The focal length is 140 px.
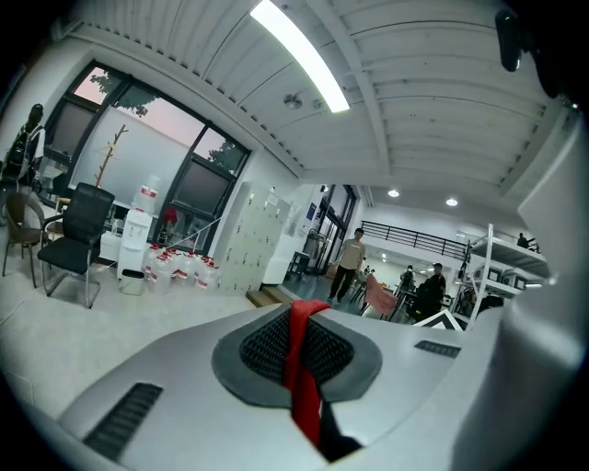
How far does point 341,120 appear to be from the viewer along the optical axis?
1.409m

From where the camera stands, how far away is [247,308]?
1872mm

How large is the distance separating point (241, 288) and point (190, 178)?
1952mm

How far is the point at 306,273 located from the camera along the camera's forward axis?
463.8 centimetres

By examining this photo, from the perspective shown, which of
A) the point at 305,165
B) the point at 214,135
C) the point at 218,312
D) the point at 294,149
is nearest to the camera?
the point at 218,312

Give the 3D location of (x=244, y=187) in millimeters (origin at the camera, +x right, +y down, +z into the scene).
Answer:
(-706, -794, 2045)

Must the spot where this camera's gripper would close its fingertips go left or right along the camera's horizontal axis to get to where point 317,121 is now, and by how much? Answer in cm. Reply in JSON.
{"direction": "right", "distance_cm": 39.2}

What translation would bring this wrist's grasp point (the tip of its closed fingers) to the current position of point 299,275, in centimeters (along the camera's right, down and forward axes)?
(27.3, 100.1, 365.6)

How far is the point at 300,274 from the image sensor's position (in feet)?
12.365

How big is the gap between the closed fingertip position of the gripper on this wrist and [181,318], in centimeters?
167.0

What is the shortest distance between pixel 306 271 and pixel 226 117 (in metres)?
4.502

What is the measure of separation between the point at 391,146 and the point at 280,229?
217.2 centimetres

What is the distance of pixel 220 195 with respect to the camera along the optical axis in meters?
2.256

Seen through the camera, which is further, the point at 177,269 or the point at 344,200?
the point at 344,200

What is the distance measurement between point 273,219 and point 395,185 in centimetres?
205.0

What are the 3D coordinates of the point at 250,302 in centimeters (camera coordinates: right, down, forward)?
(-63.2, 105.9, 210.9)

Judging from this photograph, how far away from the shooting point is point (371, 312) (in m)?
2.576

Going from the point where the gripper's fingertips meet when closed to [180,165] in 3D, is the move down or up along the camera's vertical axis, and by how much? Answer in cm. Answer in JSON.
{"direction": "up", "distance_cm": 114.7}

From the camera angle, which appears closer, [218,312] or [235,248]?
[218,312]

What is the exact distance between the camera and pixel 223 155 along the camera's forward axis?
2089 mm

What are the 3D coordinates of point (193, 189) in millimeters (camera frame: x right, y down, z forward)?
(-1540, -788, 1909)

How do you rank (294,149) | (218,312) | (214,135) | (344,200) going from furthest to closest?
(344,200)
(294,149)
(214,135)
(218,312)

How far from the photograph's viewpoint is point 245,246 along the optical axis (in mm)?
2028

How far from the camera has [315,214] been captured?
3873 millimetres

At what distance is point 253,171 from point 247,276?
1819 millimetres

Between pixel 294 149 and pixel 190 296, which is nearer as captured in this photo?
pixel 190 296

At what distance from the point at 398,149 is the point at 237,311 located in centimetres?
314.9
